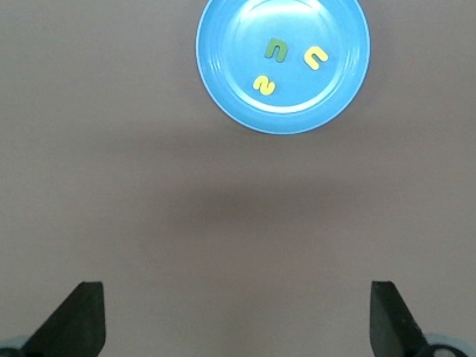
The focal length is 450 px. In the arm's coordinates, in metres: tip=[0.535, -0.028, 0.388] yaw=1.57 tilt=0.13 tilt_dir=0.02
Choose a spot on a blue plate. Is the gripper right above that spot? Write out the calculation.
Blue plate: pixel (282, 39)
Spot straight below the gripper: (257, 102)
Gap right in the picture: about 0.031 m
Gap up in the picture: about 0.074 m
Picture right, in the arm's axes = (cos(yaw), sin(yaw)) = (cos(1.57), sin(1.57)) = (0.001, 1.000)
Picture up, in the arm's axes = (-sin(yaw), cos(yaw)) = (-1.000, 0.001)
Move = gap right * picture right + gap up * picture up = 0.031 * (0.001, 1.000) + 0.074 * (-1.000, 0.001) = (-0.074, 0.031) m
Target = tip + move = (0.535, -0.028) + (-0.074, 0.031) = (0.461, 0.003) m
Distance to move = sqrt((-0.074)^2 + 0.031^2) = 0.080 m
Lined up (within 0.02 m)? 0.080 >= 0.02, so no
